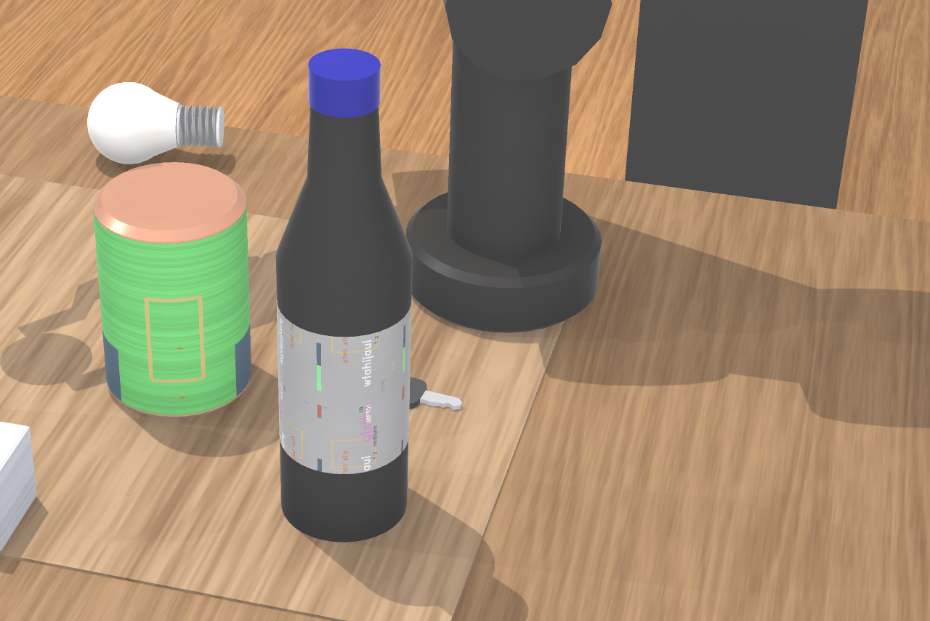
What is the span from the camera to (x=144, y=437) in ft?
3.303

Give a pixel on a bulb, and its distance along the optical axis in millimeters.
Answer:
[148, 123], 1211 millimeters

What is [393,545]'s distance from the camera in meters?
0.944

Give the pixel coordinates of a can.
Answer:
(174, 289)

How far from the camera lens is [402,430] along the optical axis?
3.055 feet

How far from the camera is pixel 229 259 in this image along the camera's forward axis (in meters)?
0.983

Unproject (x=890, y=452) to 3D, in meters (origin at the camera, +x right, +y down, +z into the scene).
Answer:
(0.213, 0.071, 1.019)

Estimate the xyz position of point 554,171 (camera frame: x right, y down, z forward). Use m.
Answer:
(0.047, -0.074, 1.075)

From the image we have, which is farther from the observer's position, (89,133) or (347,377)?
(89,133)

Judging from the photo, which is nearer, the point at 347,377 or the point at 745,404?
the point at 347,377

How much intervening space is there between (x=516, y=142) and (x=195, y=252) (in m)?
0.187

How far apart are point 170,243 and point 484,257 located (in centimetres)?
19.9

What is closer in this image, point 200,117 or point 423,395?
point 423,395

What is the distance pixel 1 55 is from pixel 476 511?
2278 millimetres

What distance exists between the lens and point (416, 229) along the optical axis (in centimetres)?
111.4

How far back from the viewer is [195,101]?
2.975m

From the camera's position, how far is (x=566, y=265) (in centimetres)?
108.8

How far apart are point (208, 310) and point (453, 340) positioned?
15.6 centimetres

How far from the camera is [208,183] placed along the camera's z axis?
999mm
